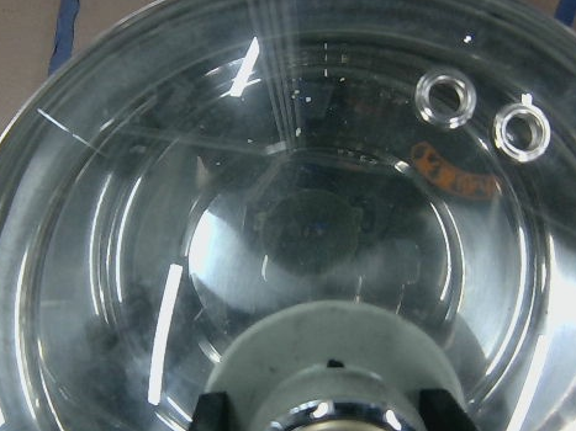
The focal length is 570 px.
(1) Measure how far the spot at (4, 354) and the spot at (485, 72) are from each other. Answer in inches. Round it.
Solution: The distance is about 7 in.
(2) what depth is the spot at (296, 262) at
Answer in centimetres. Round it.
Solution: Maybe 24 cm.
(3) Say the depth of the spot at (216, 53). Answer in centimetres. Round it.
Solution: That's 19 cm.
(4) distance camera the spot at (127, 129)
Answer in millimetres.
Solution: Approximately 198 mm.
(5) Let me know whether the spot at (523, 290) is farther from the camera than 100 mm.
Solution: yep
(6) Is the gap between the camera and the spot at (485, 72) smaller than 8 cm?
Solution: nope
